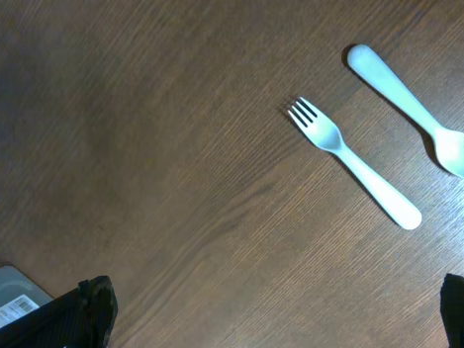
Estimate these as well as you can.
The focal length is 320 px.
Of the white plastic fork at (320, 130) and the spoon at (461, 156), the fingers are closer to the white plastic fork.
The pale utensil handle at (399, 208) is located 0.23 meters from the end effector's fingertips.
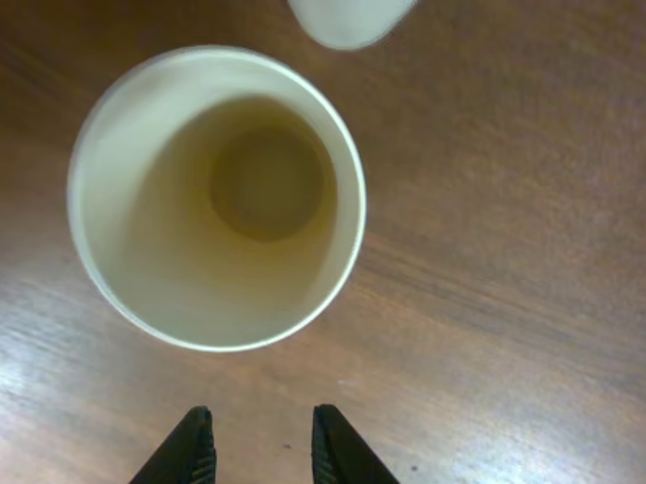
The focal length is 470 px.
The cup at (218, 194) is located 0.23 meters from the end effector's fingertips.
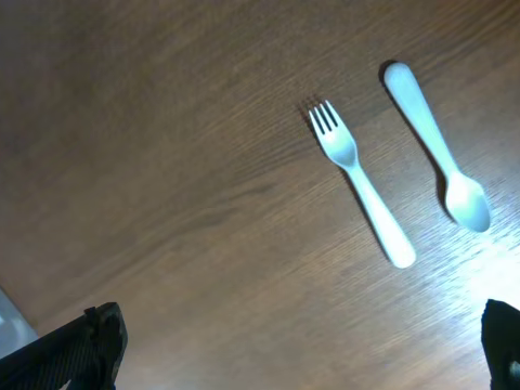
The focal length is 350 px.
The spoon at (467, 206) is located 0.26 meters from the end effector's fingertips.
